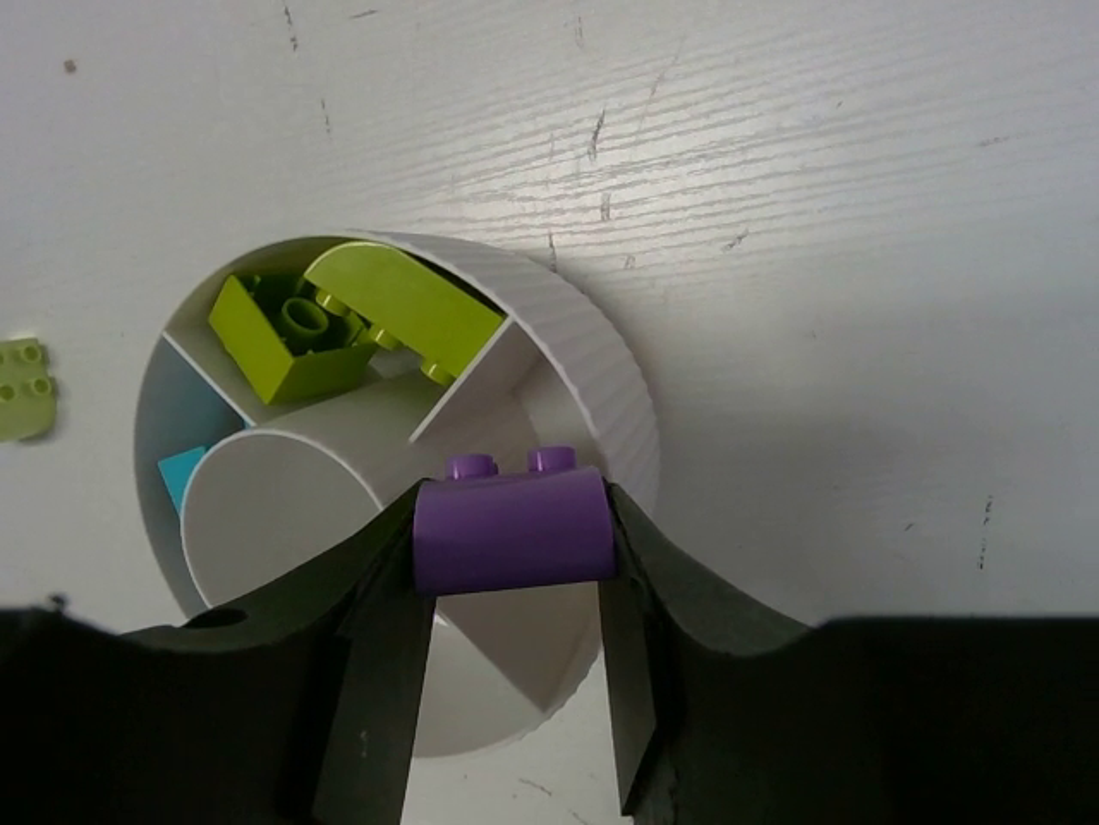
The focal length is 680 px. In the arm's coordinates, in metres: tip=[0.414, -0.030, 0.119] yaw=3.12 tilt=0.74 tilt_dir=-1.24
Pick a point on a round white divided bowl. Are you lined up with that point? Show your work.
Round white divided bowl: at (292, 476)
Spot straight below the gripper: (521, 497)
Gap right in the picture ≈ -0.061 m
Gap up in the picture ≈ -0.001 m
Picture right, in the arm's axes = (cos(yaw), sin(yaw)) = (cos(3.12), sin(3.12)) = (-1.000, 0.022)
Picture up, in the arm's axes = (-sin(yaw), cos(yaw)) = (-0.022, -1.000)
Move = gap right × picture right + gap up × picture up = -0.061 × (-1.000, 0.022) + (-0.001) × (-0.022, -1.000) = (0.061, 0.000) m
Goal = tip + move = (0.414, -0.030) + (0.061, 0.000) = (0.475, -0.030) m
Distance to move = √(0.061² + 0.000²) = 0.061 m
Lined up (within 0.02 m)? 0.061 ≥ 0.02, so no
